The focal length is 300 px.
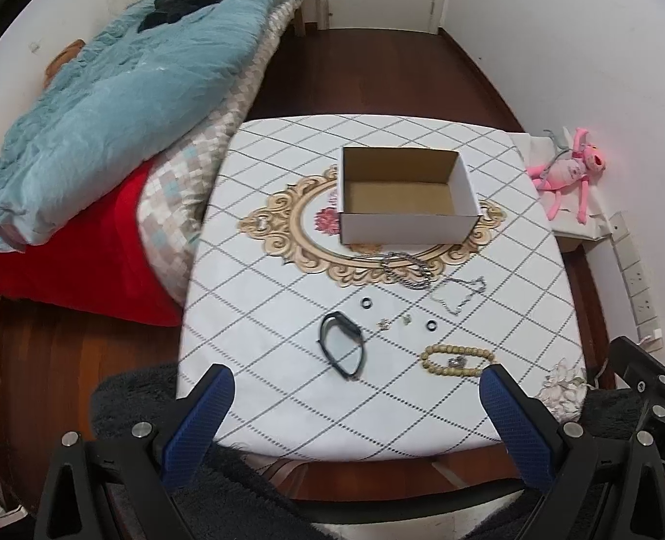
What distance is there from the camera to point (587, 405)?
0.934 ft

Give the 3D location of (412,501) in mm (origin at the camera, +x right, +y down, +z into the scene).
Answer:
(98, 302, 293)

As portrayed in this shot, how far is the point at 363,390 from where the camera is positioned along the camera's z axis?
31.9cm

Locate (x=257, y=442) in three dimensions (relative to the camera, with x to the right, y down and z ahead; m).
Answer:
(-0.090, 0.197, 0.295)

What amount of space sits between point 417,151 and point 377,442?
1.255 feet

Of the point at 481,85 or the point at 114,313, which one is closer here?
the point at 114,313

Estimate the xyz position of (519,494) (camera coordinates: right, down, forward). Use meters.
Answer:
(0.248, 0.306, 0.257)

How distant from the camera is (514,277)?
369 millimetres

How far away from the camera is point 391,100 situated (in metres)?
1.242

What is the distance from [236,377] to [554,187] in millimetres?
1012

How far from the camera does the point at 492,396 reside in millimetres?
91

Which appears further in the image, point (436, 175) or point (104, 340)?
point (104, 340)

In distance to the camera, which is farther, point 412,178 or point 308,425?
point 412,178

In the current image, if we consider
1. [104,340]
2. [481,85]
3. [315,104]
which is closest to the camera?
[104,340]

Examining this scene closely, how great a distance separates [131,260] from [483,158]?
2.118 ft

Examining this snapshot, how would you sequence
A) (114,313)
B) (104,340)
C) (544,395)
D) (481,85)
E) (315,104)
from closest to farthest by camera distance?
(544,395), (114,313), (104,340), (315,104), (481,85)

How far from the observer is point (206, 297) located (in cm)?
37.5

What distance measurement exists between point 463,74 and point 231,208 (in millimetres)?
1727

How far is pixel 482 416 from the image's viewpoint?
11.57 inches

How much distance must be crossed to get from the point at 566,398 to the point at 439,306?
235 mm

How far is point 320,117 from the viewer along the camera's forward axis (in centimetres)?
52.8

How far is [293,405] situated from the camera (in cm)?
31.4

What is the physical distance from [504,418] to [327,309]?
11.46 inches
